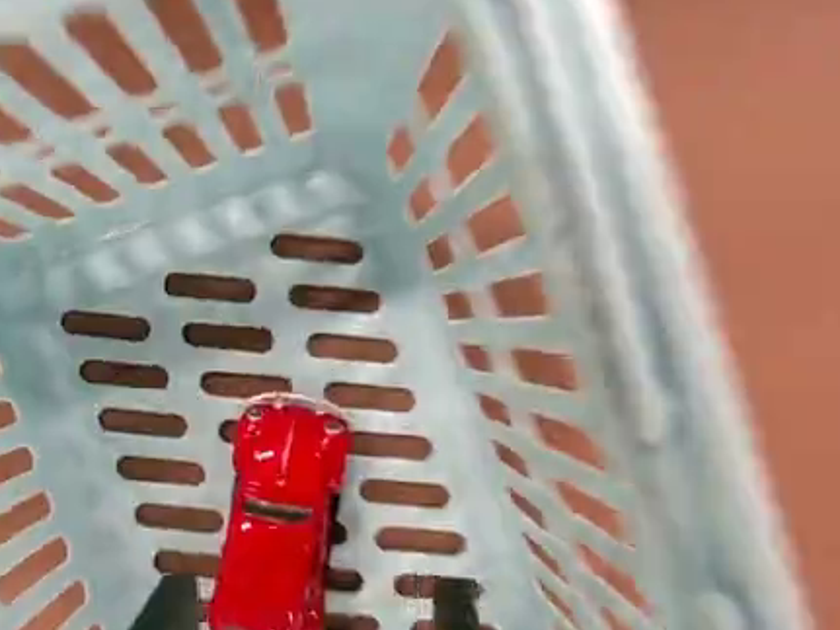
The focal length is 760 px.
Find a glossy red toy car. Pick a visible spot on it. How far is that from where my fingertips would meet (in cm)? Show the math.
Where the fingertips would meet: at (318, 613), depth ≈ 15.6 cm
Glossy red toy car: at (283, 531), depth ≈ 27.8 cm
Ahead = object depth − fingertip depth = 27.8 − 15.6 = 12.2 cm
Right of the fingertips ≈ -1.9 cm
Down from the fingertips ≈ 1.0 cm
Total distance = √(ahead² + right² + down²) = √(12.2² + (-1.9)² + 1.0²) = 12.4 cm
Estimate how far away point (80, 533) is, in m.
0.312
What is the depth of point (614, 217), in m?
0.136
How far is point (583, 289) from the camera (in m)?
0.148
